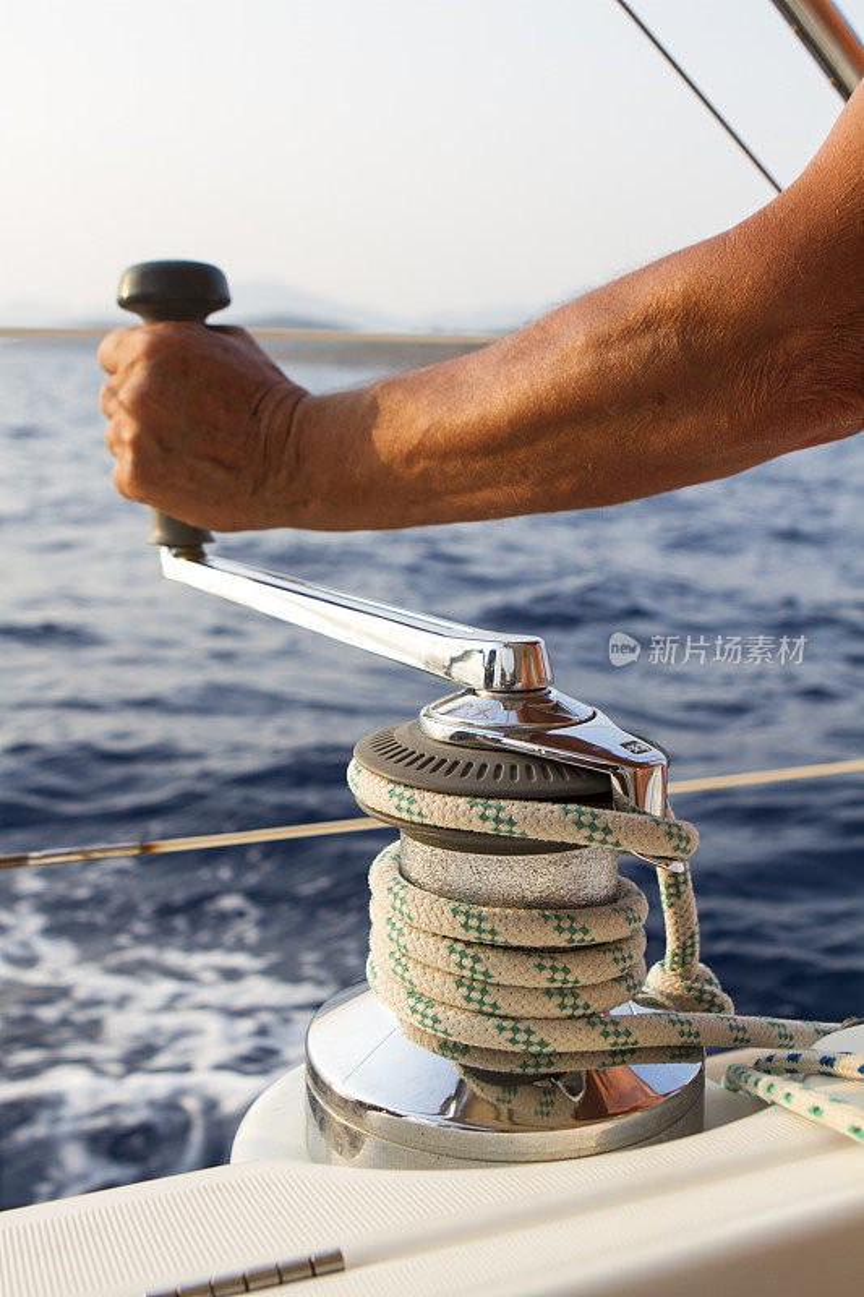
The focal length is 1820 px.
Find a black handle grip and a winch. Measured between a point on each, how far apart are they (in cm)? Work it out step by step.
Black handle grip: pixel (172, 303), depth ≈ 87.0 cm
Winch: pixel (469, 877), depth ≈ 80.0 cm
Difference in the image plane ≈ 30.1 cm
Depth difference = 87.0 - 80.0 = 7.0 cm
Distance = √(difference in the image plane² + depth difference²) = √(30.1² + 7.0²) = 30.9 cm
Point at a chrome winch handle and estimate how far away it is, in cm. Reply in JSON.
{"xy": [406, 636], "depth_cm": 77.1}
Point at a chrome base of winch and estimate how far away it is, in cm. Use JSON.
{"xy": [462, 1116], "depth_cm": 77.2}
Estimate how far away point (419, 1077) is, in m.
0.795
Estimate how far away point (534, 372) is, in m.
0.749
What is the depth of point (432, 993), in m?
0.806
